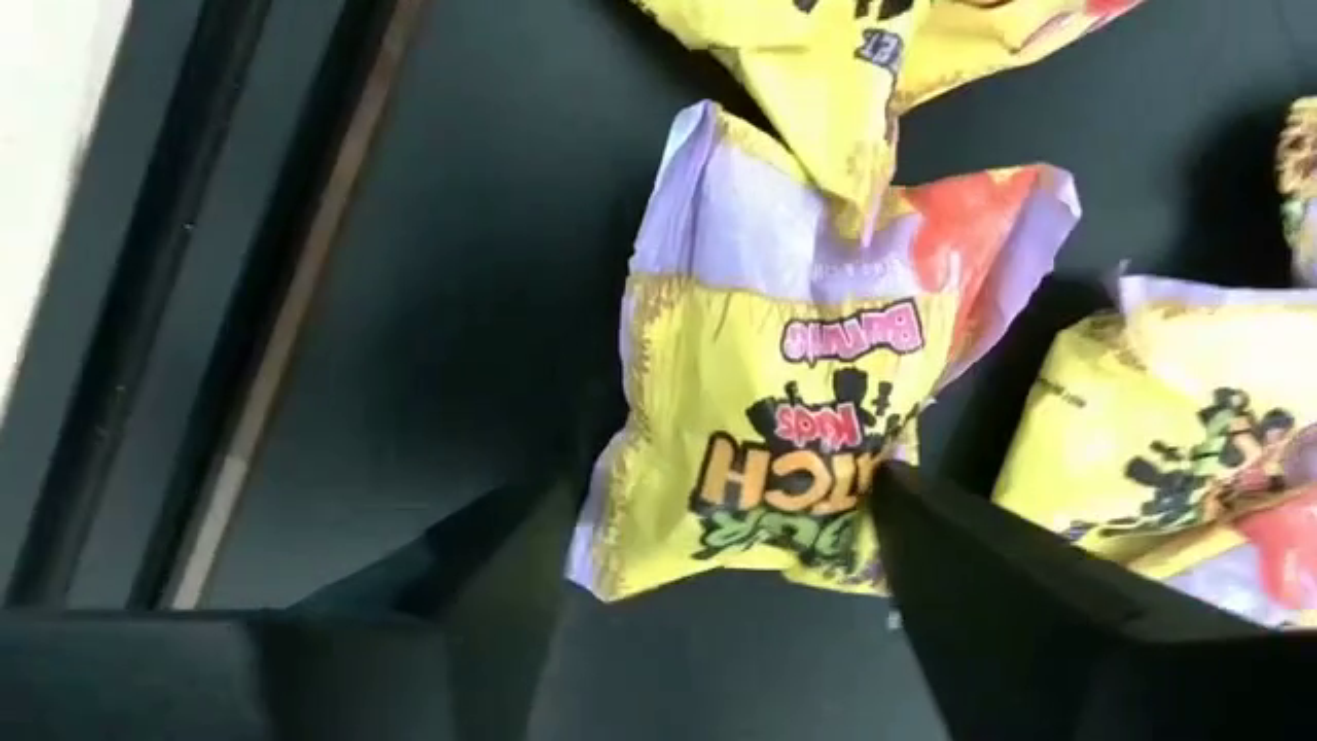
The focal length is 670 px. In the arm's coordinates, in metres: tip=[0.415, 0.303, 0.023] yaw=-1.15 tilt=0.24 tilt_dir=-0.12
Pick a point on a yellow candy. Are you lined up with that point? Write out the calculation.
Yellow candy: pixel (793, 402)
Going straight down, the gripper lands at: (726, 492)
Error right in the image ≈ 0.007 m
Error up in the image ≈ 0.018 m
Image right, in the arm's axes = (cos(yaw), sin(yaw)) = (cos(-1.15), sin(-1.15)) = (0.408, -0.913)
Image up, in the arm's axes = (-sin(yaw), cos(yaw)) = (0.913, 0.408)
Move = error right × image right + error up × image up = 0.007 × (0.408, -0.913) + 0.018 × (0.913, 0.408) = (0.019, 0.001) m
Goal = tip + move = (0.415, 0.303) + (0.019, 0.001) = (0.434, 0.304) m
Distance to move = √(0.019² + 0.001²) = 0.019 m
Lined up (within 0.02 m)? 0.019 < 0.02, so yes
